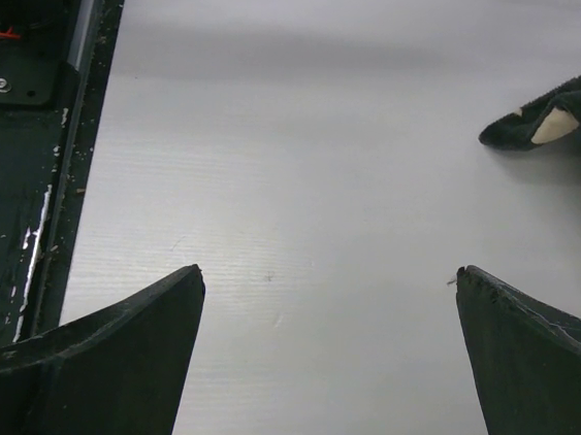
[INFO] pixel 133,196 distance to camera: 0.362 meters
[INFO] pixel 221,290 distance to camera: 0.339 meters
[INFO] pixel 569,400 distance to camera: 0.073 meters
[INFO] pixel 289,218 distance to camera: 0.363 meters
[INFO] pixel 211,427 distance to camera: 0.304 meters
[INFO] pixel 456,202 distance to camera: 0.377 meters
